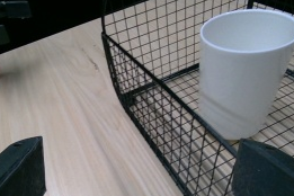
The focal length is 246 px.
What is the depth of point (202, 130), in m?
0.272
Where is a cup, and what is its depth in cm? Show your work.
Position in the image: (243, 70)
Endpoints: (200, 53), (279, 85)
Apparent size = √((279 − 200)² + (85 − 53)²) = 85 px
True size ≈ 6.7 cm
Depth = focal length × true size ÷ apparent size = 246 × 6.7 ÷ 85 = 19.4 cm
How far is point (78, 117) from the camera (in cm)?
33.2
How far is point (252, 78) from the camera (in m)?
0.186
